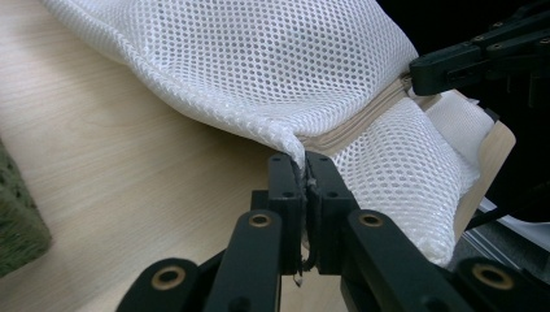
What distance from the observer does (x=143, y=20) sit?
16.3 centimetres

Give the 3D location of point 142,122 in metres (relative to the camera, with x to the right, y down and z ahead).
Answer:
(-0.108, -0.027, 0.227)

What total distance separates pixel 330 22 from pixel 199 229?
0.162 metres

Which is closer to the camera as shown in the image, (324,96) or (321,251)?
(321,251)

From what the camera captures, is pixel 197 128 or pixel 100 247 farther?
pixel 197 128

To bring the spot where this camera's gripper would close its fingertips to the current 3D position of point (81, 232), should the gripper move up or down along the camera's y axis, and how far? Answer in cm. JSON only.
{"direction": "down", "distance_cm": 3.8}

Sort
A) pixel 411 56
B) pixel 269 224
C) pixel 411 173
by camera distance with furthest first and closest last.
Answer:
pixel 411 56
pixel 411 173
pixel 269 224

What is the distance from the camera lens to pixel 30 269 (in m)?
0.151

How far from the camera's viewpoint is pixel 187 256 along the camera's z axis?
0.580ft

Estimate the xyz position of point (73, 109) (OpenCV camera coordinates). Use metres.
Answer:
(-0.157, -0.036, 0.217)

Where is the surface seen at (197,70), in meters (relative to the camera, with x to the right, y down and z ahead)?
(-0.046, -0.051, 0.167)

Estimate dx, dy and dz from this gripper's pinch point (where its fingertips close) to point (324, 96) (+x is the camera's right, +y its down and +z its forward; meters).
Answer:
(0.022, -0.045, 0.064)

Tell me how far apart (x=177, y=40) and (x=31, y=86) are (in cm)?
14.3

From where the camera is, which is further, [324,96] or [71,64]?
[71,64]

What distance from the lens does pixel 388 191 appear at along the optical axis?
0.474 ft

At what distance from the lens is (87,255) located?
16.2 cm

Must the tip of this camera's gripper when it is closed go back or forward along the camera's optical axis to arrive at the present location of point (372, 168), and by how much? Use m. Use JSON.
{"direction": "forward", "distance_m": 0.042}

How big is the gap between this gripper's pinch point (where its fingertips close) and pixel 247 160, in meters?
0.125

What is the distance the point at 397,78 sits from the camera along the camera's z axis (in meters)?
0.209

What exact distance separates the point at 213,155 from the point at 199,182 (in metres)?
0.028

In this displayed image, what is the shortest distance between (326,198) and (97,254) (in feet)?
0.508

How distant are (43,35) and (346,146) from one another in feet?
0.941

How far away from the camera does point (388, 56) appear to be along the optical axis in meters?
0.196

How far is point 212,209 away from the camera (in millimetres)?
200

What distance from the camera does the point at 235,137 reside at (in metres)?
0.246

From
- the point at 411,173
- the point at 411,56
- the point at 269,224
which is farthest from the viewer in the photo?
the point at 411,56

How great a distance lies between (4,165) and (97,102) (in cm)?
9.2
